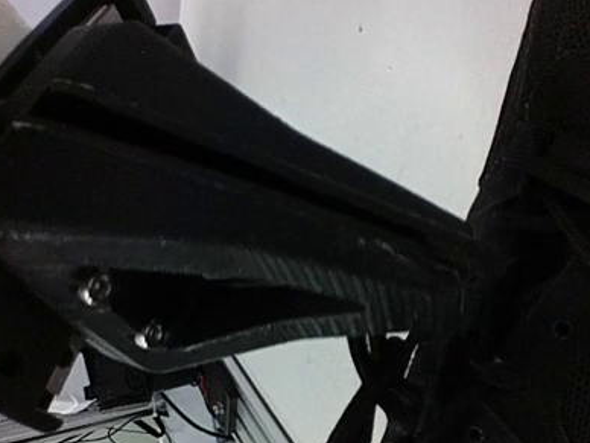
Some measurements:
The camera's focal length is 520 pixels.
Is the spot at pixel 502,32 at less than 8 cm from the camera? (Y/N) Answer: N
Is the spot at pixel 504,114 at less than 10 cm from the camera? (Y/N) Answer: N
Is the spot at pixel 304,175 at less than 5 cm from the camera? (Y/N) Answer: N
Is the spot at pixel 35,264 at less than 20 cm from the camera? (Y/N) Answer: Y
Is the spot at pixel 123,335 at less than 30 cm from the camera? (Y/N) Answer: Y
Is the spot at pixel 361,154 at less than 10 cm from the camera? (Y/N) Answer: N
